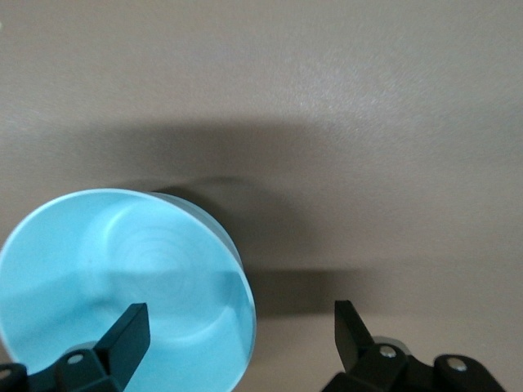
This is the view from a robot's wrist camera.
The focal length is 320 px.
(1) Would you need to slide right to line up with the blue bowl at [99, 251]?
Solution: nope
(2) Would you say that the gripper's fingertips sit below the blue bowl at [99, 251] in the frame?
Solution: Yep.
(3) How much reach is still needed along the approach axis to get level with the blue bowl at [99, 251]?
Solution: The blue bowl at [99, 251]: 2.5 cm.
